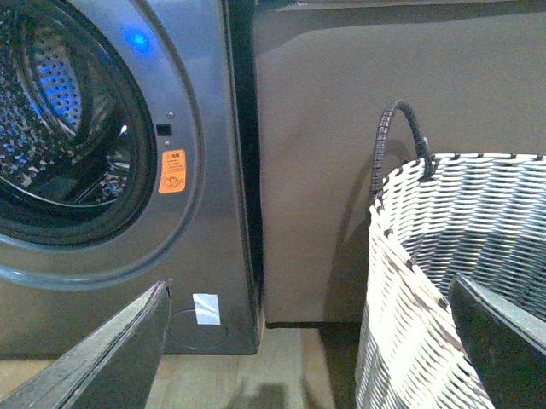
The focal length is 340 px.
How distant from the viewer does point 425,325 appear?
0.23 m

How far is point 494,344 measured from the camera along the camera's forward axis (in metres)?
0.08

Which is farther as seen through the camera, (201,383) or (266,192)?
(201,383)

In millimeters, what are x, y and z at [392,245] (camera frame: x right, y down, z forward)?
(92, 29, 260)

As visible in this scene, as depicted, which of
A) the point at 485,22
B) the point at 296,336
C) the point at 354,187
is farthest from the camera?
the point at 296,336

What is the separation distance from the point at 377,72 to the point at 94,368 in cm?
42.0

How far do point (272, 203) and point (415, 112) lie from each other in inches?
8.95

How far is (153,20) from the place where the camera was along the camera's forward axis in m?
0.36

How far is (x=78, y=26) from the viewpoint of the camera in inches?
14.64

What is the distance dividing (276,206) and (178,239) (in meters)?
0.16

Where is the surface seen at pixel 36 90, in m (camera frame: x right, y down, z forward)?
(-0.505, -0.252, 0.716)

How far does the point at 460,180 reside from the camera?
45.2 centimetres

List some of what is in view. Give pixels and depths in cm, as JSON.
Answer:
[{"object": "woven basket", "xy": [427, 281], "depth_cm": 22.2}]

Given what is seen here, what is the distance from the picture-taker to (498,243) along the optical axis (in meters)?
0.51

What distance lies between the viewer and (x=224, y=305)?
1.921 ft

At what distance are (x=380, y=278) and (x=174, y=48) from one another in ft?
1.06

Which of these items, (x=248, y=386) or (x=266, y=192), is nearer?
(x=266, y=192)

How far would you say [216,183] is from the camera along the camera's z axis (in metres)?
0.46
